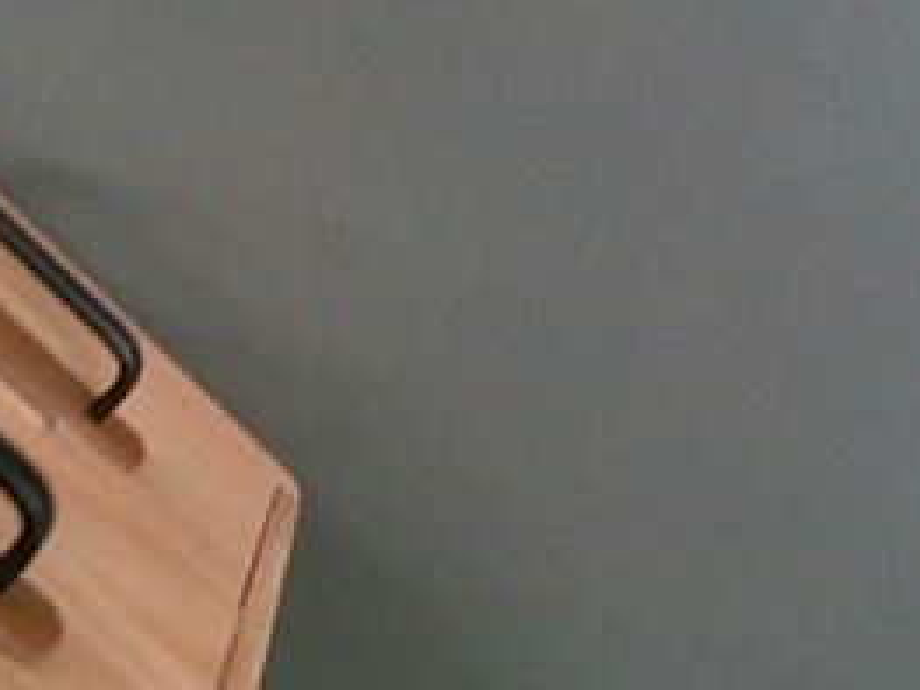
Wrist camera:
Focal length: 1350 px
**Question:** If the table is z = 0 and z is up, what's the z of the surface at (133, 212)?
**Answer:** 0.0 inches.

